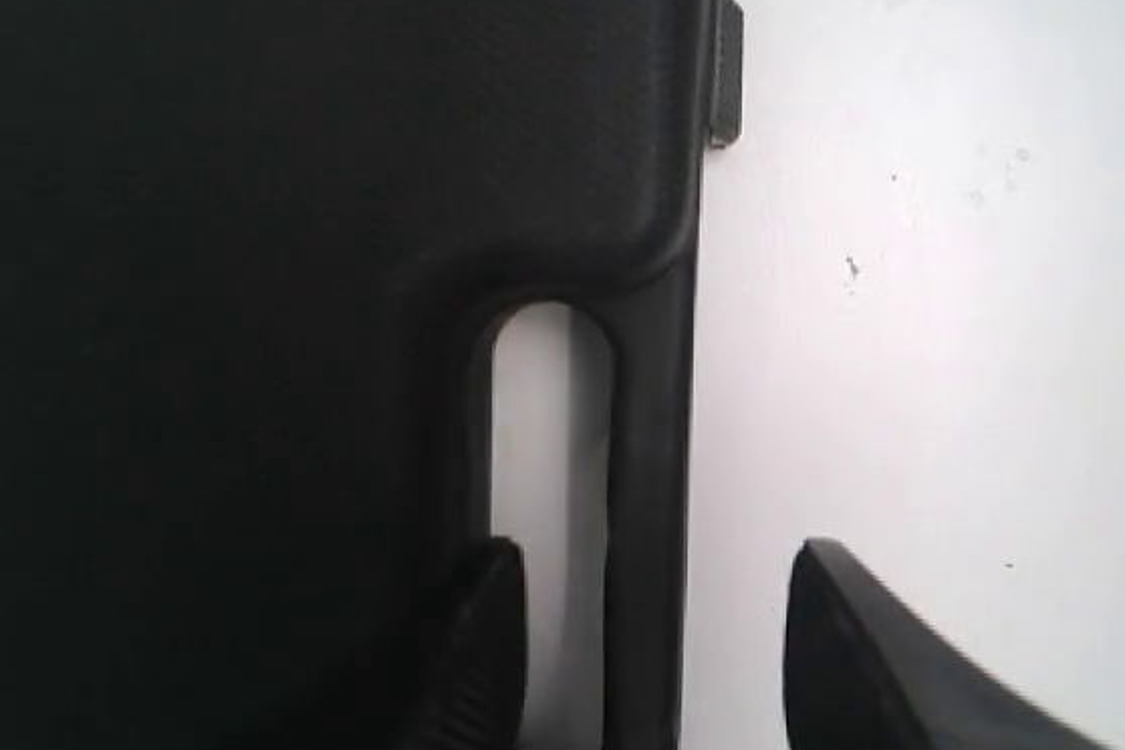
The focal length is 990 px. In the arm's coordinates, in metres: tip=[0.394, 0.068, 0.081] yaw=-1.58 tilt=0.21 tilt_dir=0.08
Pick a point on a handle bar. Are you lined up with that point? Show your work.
Handle bar: at (650, 406)
Where the gripper would land: (653, 525)
Offset right in the picture ~ -0.001 m
Offset up in the picture ~ 0.021 m
Picture right, in the arm's axes = (cos(yaw), sin(yaw)) = (cos(-1.58), sin(-1.58)) = (-0.009, -1.000)
Picture up, in the arm's axes = (-sin(yaw), cos(yaw)) = (1.000, -0.009)
Move = offset right * picture right + offset up * picture up = -0.001 * (-0.009, -1.000) + 0.021 * (1.000, -0.009) = (0.021, 0.001) m
New position = tip + move = (0.394, 0.068) + (0.021, 0.001) = (0.415, 0.069) m
Distance to move = sqrt(0.021**2 + 0.001**2) = 0.021 m
Lined up (within 0.02 m)? 0.021 >= 0.02, so no
